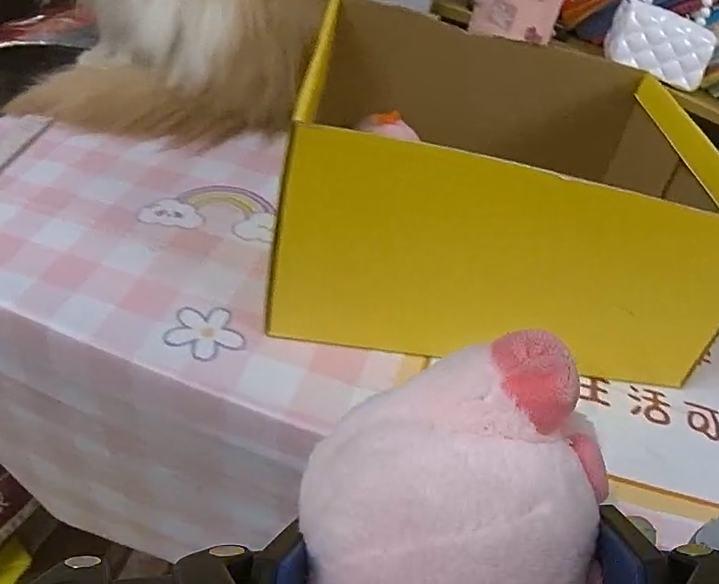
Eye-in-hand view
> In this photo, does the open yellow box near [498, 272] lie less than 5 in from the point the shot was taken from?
No
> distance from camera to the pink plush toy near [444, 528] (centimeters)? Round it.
Looks like 11 cm.
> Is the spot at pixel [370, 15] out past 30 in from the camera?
No
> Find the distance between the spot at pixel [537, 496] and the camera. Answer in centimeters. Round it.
The camera is 11 cm from the spot at pixel [537, 496].
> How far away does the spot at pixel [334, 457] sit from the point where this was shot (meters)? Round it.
I'd say 0.13 m.
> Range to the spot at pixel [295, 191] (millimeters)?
Maybe 281 mm.
